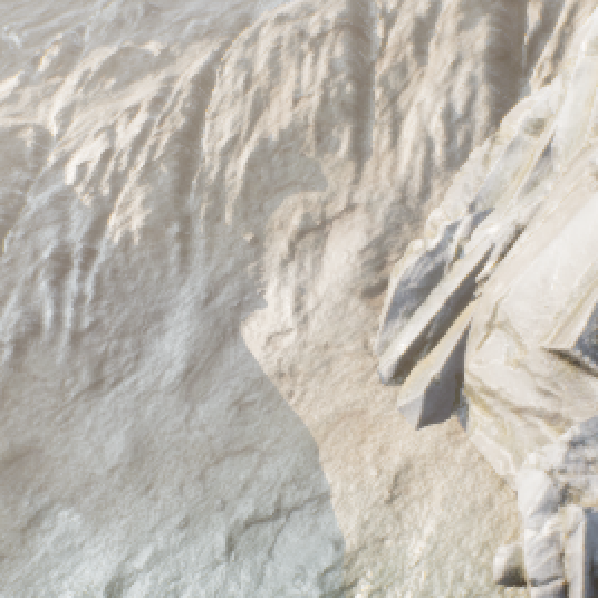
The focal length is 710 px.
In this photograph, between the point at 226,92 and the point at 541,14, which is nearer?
the point at 541,14

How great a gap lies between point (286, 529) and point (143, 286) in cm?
1513

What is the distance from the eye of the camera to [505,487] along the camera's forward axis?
17.8 meters

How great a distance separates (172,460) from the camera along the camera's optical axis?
23828 mm

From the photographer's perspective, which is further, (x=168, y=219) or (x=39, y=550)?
(x=168, y=219)

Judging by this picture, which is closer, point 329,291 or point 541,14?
point 329,291

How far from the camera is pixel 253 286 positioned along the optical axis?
29371 millimetres

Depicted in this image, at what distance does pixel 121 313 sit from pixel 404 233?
40.7 ft

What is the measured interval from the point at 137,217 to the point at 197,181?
341 centimetres

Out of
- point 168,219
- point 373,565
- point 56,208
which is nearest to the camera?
point 373,565

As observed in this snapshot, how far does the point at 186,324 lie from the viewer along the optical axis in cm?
2895

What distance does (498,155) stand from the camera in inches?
1049

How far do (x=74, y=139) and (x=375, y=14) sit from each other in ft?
62.5

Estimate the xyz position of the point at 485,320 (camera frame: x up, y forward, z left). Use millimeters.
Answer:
(-658, 20755, -5151)

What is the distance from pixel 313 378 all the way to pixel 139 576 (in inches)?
337

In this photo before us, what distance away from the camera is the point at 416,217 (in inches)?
1105

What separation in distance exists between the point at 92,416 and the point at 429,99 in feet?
62.7

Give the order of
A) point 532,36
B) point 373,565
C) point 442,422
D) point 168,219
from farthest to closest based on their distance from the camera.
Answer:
point 168,219 > point 532,36 > point 442,422 > point 373,565

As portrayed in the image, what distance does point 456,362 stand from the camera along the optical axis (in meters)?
21.3

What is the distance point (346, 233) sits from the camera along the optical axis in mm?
28990

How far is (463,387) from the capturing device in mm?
20865

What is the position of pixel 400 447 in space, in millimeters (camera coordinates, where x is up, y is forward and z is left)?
(-4257, 20413, -2795)

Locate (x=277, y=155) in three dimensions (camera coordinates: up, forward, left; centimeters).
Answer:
(668, 3409, 115)
